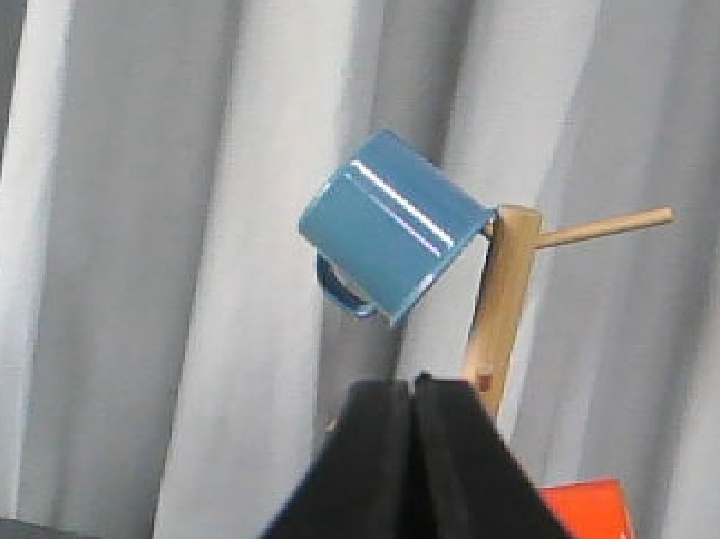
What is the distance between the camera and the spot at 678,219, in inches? 25.8 in
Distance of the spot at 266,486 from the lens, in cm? 70.6 cm
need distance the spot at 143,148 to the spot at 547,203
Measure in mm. 252 mm
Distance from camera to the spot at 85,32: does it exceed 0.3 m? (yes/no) yes
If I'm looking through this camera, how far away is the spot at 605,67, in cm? 61.8 cm
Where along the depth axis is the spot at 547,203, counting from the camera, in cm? 63.2 cm
